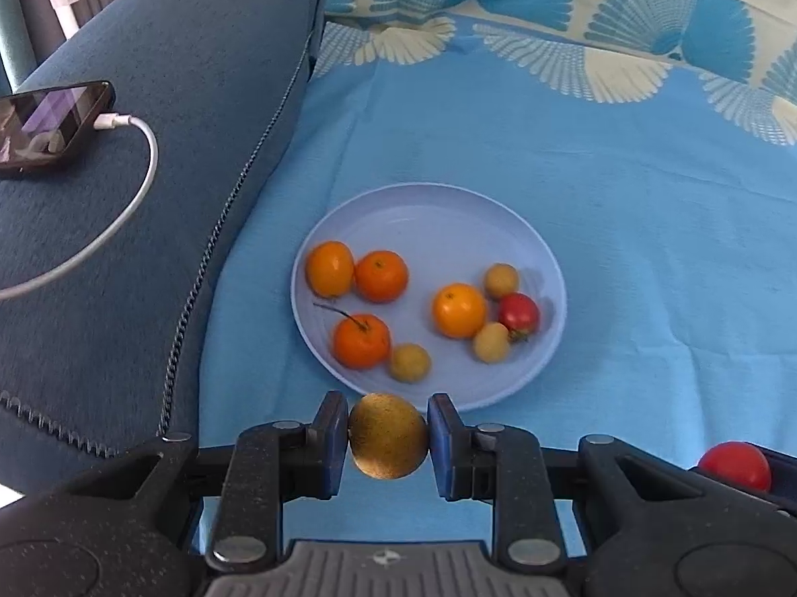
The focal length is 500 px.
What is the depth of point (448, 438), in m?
0.11
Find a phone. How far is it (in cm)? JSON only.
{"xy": [15, 133], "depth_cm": 23.3}
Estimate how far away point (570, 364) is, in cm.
34.9
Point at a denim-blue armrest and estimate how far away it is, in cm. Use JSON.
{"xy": [135, 158], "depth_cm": 26.1}
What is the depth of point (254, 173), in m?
0.43
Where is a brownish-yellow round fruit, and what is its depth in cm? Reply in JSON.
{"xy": [389, 435], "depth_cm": 12.9}
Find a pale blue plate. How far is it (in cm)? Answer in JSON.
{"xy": [438, 210], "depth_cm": 41.2}
